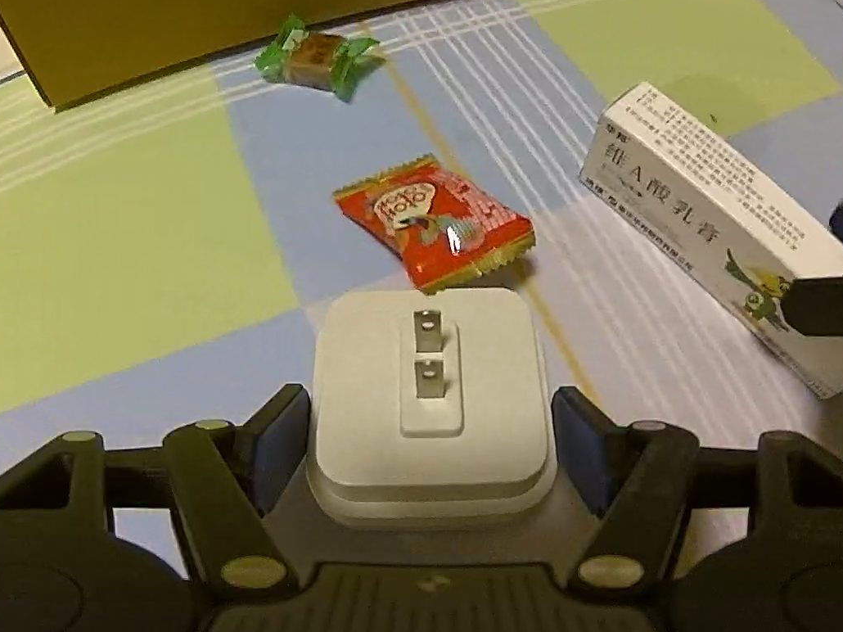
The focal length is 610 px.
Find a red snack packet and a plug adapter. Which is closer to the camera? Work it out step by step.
Red snack packet: at (451, 233), depth ≈ 18.9 cm
Plug adapter: at (433, 429), depth ≈ 13.1 cm
Compare the depths: 13.1 < 18.9
Closer to the camera: plug adapter
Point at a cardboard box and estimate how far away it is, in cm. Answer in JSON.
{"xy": [674, 178], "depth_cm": 18.6}
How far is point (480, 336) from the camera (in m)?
0.15
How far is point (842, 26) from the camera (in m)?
0.30
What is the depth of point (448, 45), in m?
0.26
